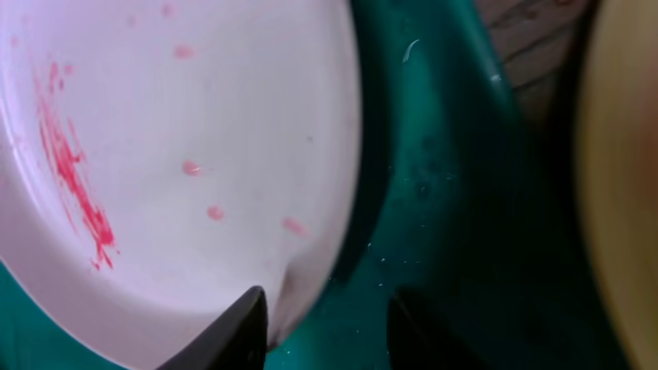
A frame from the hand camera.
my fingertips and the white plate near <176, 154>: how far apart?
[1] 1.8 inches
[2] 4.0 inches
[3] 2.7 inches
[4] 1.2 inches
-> 3
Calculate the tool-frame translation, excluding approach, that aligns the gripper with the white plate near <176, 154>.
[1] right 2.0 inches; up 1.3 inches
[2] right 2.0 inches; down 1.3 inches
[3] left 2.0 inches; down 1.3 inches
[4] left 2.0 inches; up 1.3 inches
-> 4
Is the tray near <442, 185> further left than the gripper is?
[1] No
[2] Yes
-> 1
